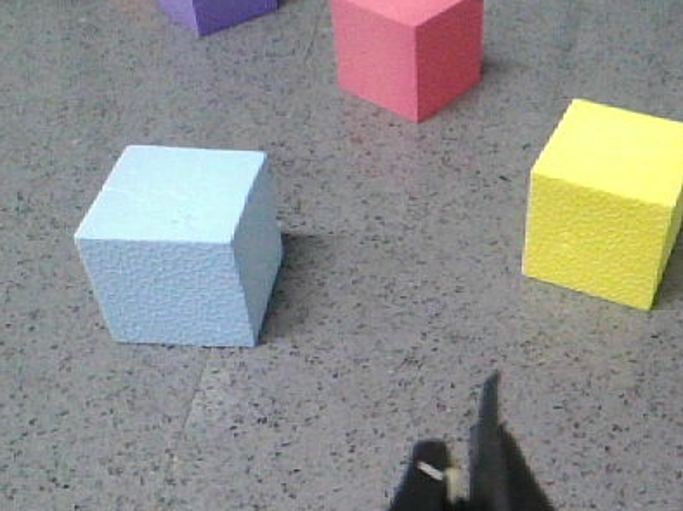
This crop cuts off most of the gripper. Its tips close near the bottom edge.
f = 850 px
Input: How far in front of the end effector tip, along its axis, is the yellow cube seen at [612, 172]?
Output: In the pointing direction, the distance still to close between the jaws and the yellow cube seen at [612, 172] is 24.3 centimetres.
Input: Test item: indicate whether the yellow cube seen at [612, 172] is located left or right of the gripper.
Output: With the gripper as reference, the yellow cube seen at [612, 172] sits to the right.
